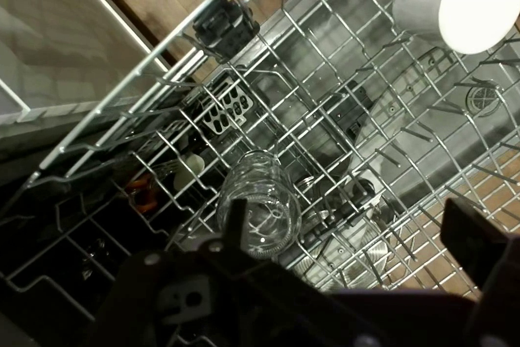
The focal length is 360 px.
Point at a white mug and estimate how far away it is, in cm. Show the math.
Pixel: (479, 22)
Endpoints: (400, 27), (512, 27)
Span in the image = 512 - 400 = 112 px
True span ≈ 10.7 cm
Distance from the camera = focal length * true span / span in the image = 360 * 10.7 / 112 = 34.4 cm
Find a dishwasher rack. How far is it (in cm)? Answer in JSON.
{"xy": [112, 96], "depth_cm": 25.3}
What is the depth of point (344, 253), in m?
0.513
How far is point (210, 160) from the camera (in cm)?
69.6
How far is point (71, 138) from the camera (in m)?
0.261
